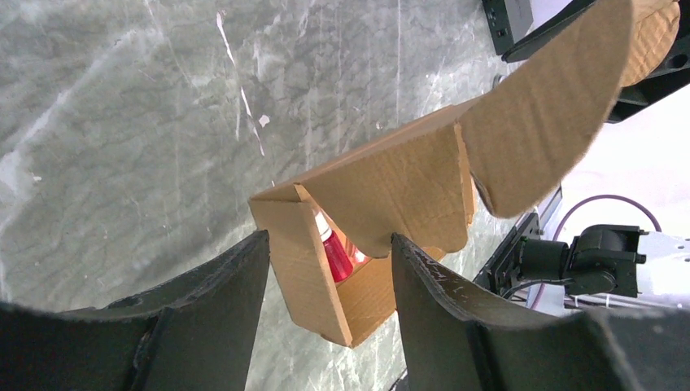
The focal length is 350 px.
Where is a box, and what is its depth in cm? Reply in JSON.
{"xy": [504, 142], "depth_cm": 9.0}
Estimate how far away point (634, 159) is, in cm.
62.9
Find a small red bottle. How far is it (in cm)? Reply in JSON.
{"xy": [338, 260], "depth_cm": 23.6}
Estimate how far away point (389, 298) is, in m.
0.245
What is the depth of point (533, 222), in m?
0.578
